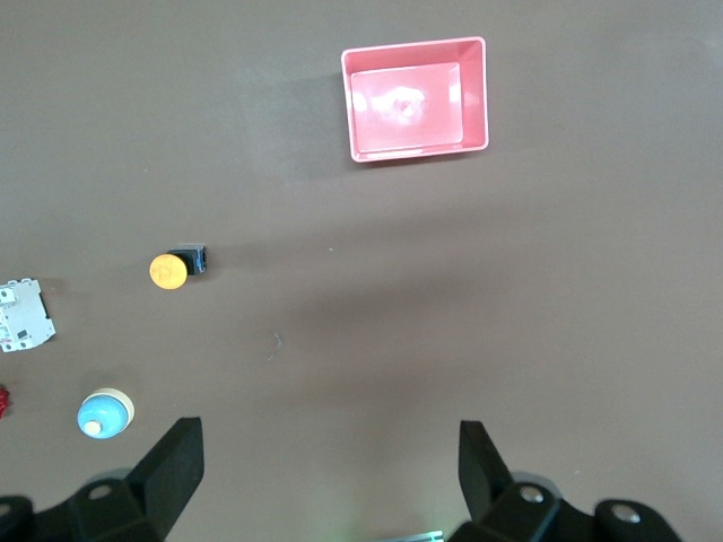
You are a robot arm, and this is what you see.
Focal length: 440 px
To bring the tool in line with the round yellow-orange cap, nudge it left.
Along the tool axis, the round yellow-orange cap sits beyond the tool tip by 307 mm.
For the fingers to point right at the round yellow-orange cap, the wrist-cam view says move up.
